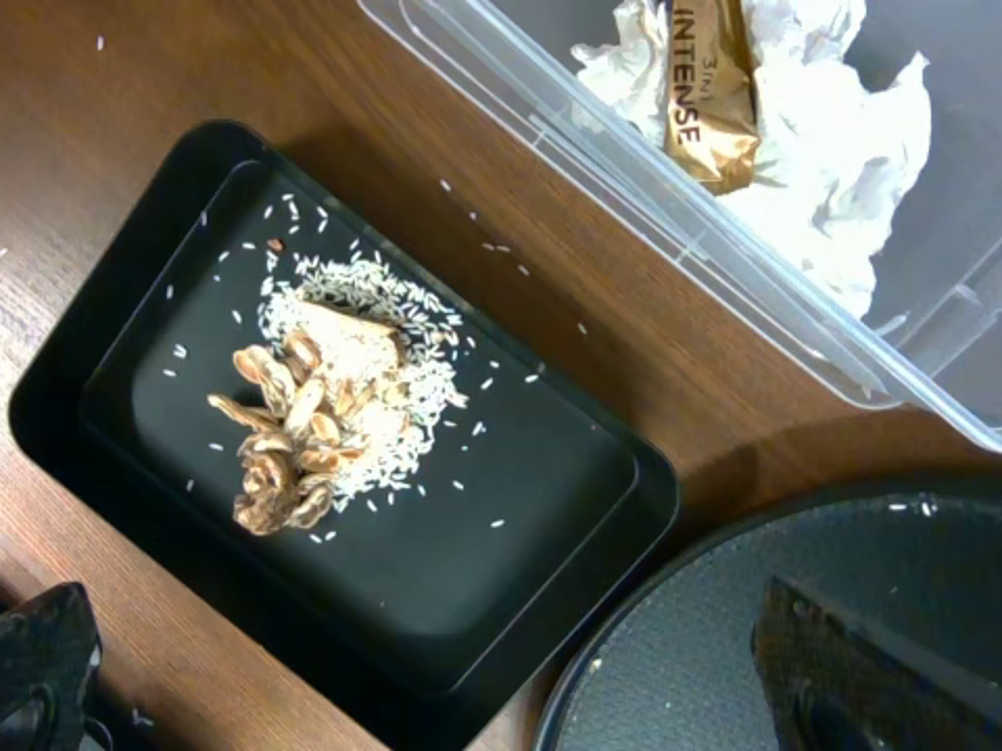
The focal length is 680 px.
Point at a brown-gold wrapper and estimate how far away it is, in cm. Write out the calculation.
Position in the image: (710, 94)
Endpoints: (669, 97), (752, 97)
Size in pixels = 752 − 669 = 83 px
Actual size ≈ 3.4 cm
Depth = focal length × actual size ÷ size in pixels = 680 × 3.4 ÷ 83 = 27.9 cm
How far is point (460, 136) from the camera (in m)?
0.319
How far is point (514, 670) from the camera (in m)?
0.333
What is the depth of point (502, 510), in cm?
33.5
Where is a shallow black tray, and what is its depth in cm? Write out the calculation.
Position in the image: (418, 612)
Endpoints: (101, 265), (569, 635)
Size in pixels = √((569 − 101)² + (635 − 265)²) = 597 px
Actual size ≈ 28.2 cm
Depth = focal length × actual size ÷ size in pixels = 680 × 28.2 ÷ 597 = 32.1 cm
